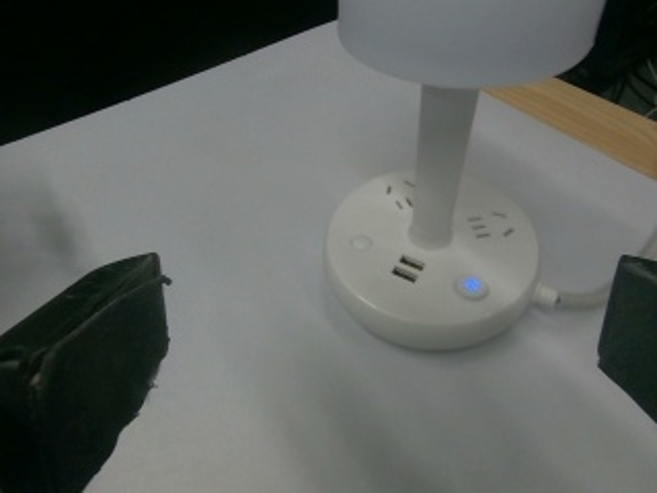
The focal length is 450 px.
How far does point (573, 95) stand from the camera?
0.406 m

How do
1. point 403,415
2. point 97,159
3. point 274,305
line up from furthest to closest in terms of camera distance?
1. point 97,159
2. point 274,305
3. point 403,415

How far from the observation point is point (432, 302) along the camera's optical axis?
0.713 feet

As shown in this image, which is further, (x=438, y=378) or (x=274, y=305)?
(x=274, y=305)

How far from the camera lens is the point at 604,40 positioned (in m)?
1.347

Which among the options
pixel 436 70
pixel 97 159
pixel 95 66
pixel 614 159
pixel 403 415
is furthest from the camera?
pixel 95 66

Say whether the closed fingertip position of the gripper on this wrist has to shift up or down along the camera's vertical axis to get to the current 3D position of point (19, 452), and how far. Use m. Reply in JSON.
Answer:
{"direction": "down", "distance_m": 0.020}

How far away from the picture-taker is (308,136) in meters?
0.361

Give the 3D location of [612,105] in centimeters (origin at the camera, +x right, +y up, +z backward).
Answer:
(25.6, 12.6, -39.4)

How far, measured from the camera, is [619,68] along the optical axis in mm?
1442

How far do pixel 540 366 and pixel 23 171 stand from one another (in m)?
0.395

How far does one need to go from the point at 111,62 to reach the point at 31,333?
19.04 inches

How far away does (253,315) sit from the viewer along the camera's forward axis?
0.255 meters

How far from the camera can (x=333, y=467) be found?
0.200m

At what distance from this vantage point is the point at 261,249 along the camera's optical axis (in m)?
0.287

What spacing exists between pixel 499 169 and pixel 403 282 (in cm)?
14.7

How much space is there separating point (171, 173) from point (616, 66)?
1.616m

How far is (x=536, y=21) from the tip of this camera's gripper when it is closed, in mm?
88

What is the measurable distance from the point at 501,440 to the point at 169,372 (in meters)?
0.168

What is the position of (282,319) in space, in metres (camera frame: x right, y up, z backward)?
(-0.026, -0.041, -0.253)

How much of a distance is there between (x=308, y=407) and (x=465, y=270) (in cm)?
10.4

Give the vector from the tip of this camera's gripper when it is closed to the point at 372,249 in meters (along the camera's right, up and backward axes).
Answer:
(0.013, 0.005, -0.130)

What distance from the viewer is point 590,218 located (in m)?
0.283

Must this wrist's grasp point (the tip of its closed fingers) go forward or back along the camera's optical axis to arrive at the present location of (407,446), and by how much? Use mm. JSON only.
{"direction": "forward", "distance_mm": 91}

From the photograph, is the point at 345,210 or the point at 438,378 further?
the point at 345,210

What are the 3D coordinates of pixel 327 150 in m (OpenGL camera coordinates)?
(-0.001, 0.074, -0.348)

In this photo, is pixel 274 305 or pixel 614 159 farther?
pixel 614 159
